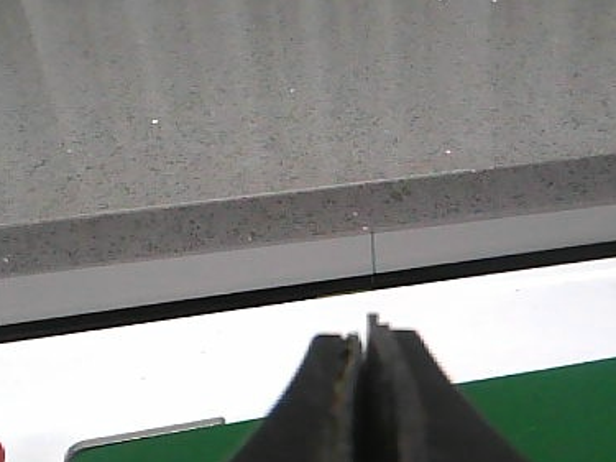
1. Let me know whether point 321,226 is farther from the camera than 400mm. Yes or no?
Yes
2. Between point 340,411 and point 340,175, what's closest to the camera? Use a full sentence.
Between point 340,411 and point 340,175, the one that comes first in depth is point 340,411.
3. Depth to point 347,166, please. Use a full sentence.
Point 347,166 sits 593mm from the camera.
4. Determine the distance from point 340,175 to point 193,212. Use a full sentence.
The distance from point 340,175 to point 193,212 is 108mm.
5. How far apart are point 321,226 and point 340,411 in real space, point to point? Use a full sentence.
Between point 321,226 and point 340,411, the distance is 492mm.
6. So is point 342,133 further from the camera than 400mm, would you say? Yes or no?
Yes
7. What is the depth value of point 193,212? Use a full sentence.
Point 193,212 appears at a camera distance of 571mm.
